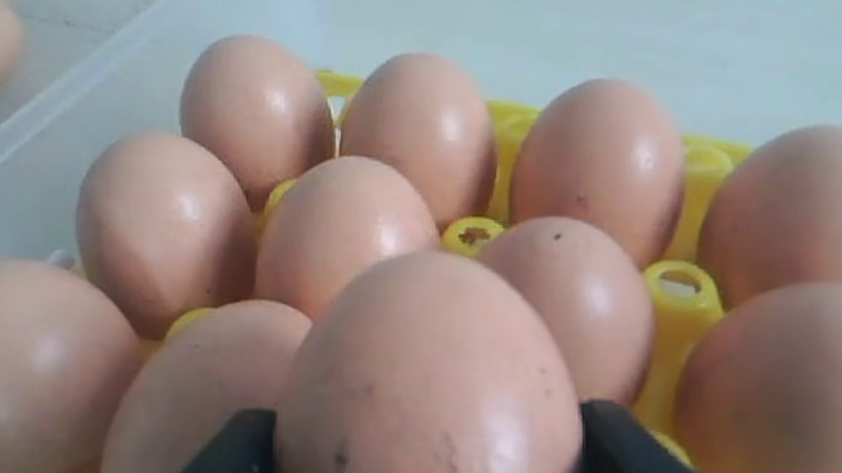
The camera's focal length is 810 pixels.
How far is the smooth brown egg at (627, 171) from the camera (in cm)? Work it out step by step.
Actual size ≈ 3.8 cm
Endpoints: (529, 137), (683, 191)
Size in the image = √((683 − 529)² + (191 − 137)²) = 163 px
Depth = focal length × actual size / size in the image = 810 × 3.8 / 163 = 18.9 cm
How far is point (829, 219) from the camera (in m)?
0.171
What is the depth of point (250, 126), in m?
0.211
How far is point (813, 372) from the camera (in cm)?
14.2
